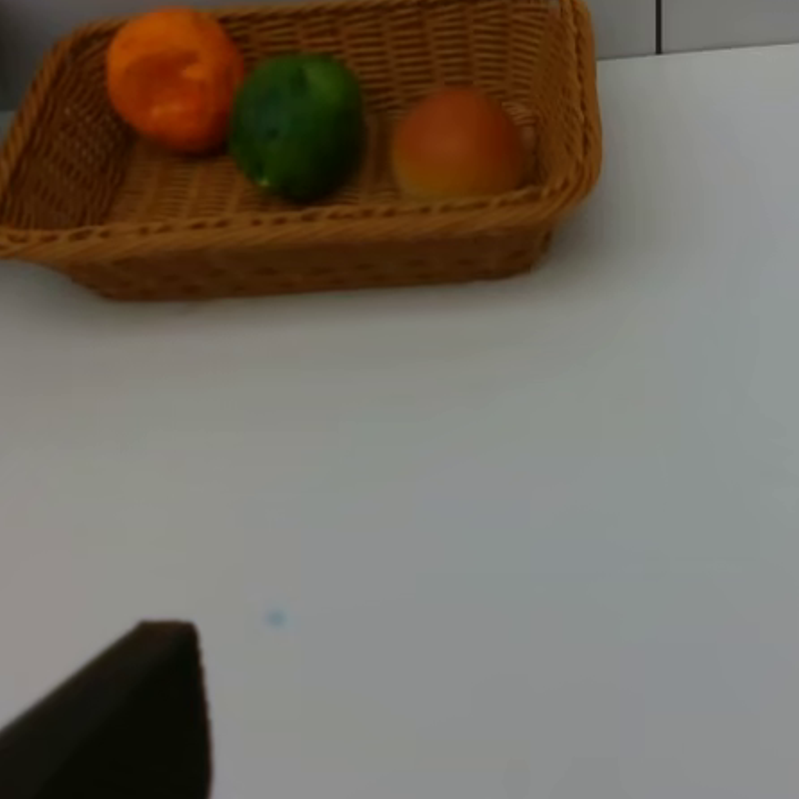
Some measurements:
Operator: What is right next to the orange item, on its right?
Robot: A green, pepper-like item
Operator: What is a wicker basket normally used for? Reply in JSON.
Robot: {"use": "holding or carrying items"}
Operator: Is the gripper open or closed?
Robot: Can't tell; only part is visible
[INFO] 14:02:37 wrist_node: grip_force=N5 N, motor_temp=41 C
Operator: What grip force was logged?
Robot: The logged grip force was N5 N.
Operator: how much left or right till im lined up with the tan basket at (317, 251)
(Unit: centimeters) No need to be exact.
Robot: 10 centimetres left.
